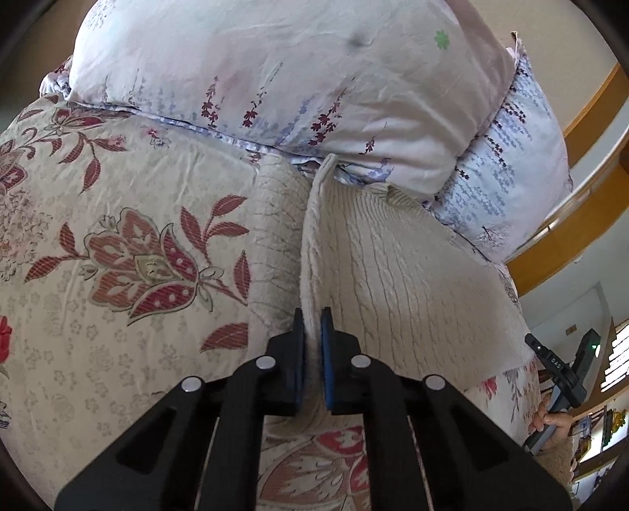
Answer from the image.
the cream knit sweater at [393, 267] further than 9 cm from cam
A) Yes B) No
A
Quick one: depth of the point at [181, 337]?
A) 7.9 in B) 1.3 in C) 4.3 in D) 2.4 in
C
